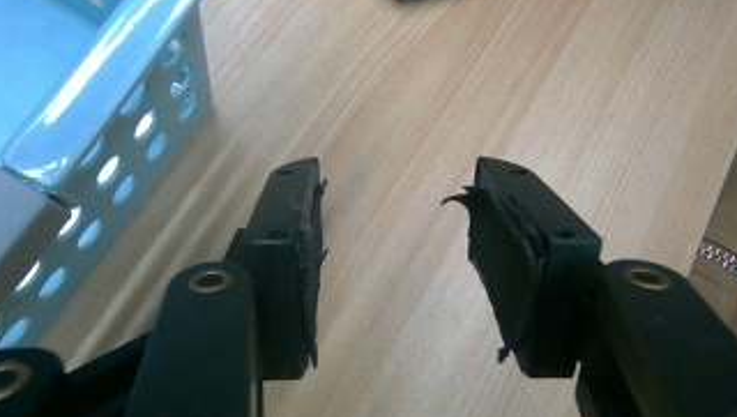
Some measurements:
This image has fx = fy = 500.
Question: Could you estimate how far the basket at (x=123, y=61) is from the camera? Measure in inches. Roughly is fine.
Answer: 3 in

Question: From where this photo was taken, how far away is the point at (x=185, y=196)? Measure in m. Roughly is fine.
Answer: 0.16 m

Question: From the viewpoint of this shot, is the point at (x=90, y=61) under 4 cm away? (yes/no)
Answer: No

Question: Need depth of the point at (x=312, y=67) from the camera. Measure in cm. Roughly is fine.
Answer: 18 cm

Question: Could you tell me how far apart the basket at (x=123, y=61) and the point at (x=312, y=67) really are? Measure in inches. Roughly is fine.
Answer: 4 in

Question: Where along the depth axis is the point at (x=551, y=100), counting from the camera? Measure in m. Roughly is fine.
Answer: 0.20 m

